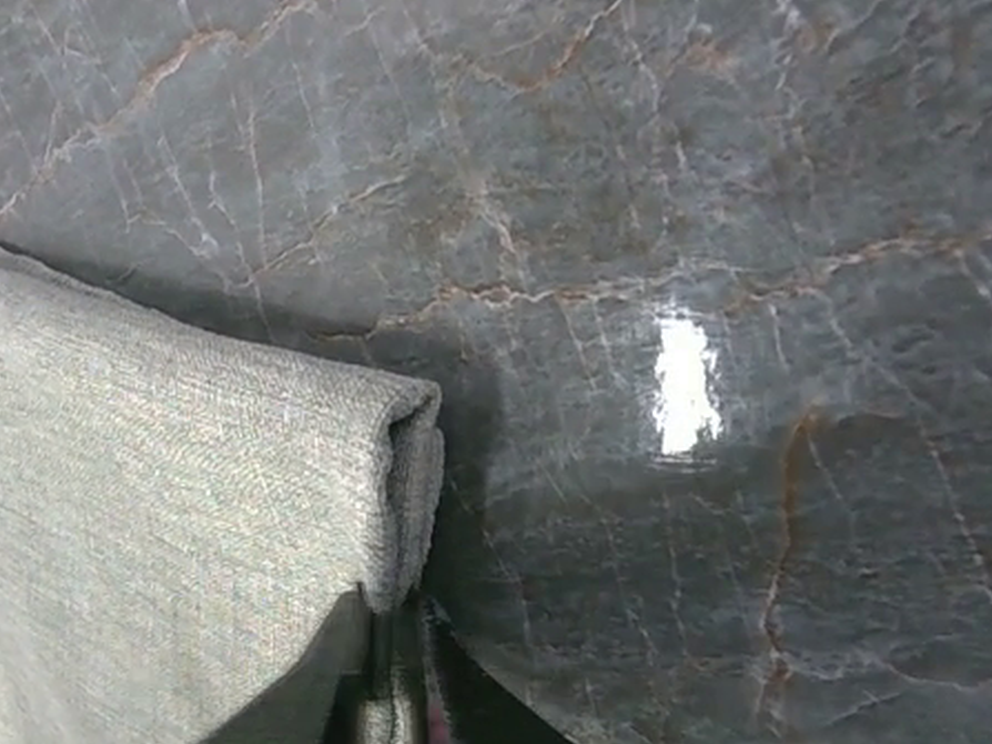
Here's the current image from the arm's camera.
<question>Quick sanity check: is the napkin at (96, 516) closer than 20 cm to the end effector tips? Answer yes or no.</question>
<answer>yes</answer>
